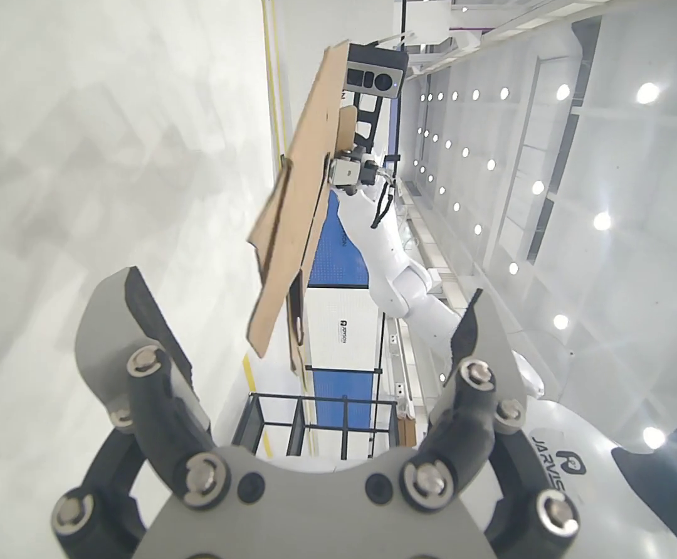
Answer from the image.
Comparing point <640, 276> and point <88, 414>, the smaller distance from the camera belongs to point <88, 414>.
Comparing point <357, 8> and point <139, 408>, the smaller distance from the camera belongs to point <139, 408>.
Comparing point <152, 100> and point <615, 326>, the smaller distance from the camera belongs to point <152, 100>.
